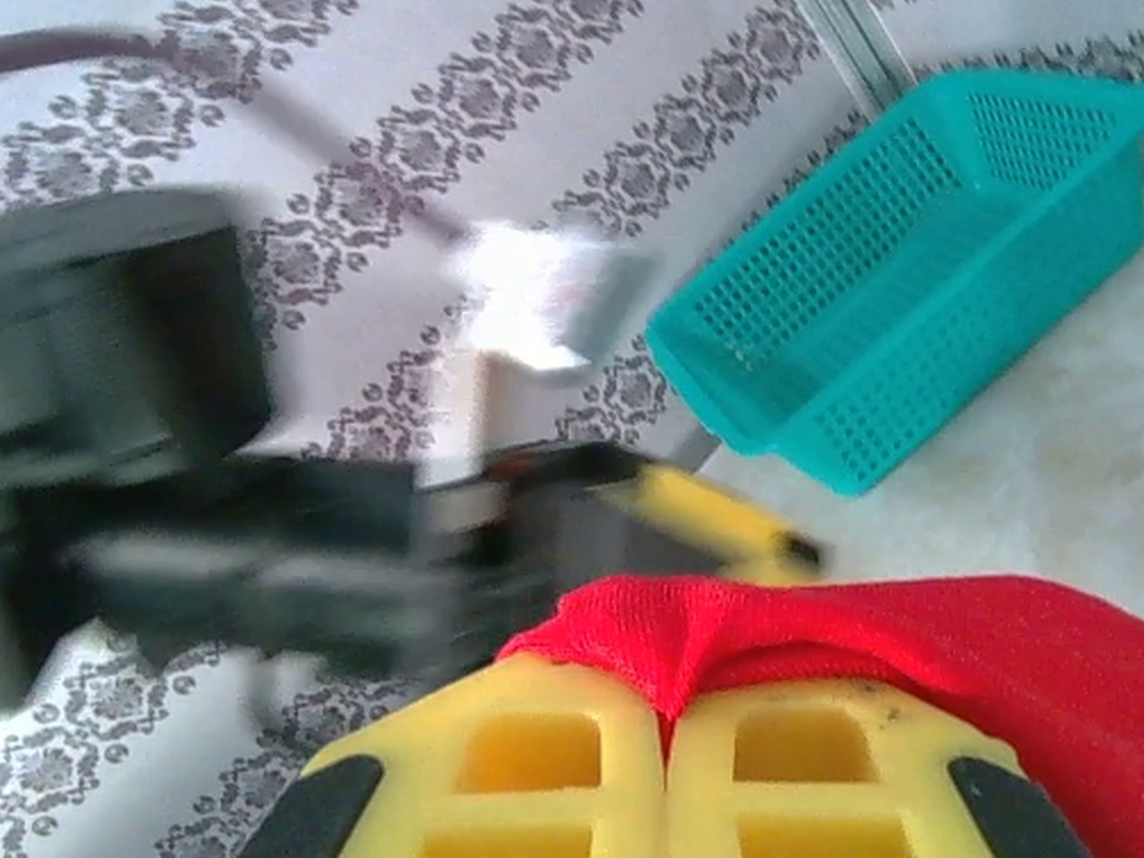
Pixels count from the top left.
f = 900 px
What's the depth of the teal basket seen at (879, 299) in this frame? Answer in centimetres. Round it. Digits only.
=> 77
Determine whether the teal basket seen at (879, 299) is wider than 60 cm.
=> no
